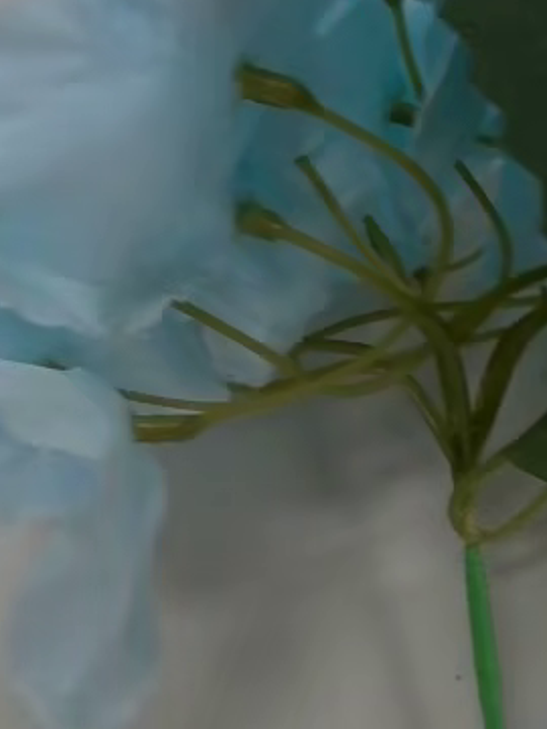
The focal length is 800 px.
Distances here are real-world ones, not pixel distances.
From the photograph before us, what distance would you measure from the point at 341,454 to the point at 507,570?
1.59 inches

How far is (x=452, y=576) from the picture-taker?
152mm

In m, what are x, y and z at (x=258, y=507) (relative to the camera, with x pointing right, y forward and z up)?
(-0.003, 0.153, -0.028)

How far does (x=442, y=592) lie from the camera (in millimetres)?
151

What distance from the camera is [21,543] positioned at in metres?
0.147

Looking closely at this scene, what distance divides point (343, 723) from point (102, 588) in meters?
0.070

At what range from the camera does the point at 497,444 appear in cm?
16.1

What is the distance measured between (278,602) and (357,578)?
0.016 meters

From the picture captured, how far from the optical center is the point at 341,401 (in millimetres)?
161

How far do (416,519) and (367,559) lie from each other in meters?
0.013

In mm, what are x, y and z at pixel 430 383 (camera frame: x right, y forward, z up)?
(32, 163, -4)

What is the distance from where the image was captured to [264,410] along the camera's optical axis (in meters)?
0.148

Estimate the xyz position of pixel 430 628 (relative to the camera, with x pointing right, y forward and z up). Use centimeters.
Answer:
(3.1, 14.9, -5.1)

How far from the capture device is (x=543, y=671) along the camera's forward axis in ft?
0.486

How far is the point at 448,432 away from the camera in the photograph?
0.150m

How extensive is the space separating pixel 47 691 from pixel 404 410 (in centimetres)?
9.2

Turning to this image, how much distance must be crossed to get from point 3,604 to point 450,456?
0.289 ft

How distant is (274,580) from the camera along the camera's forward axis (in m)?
0.149
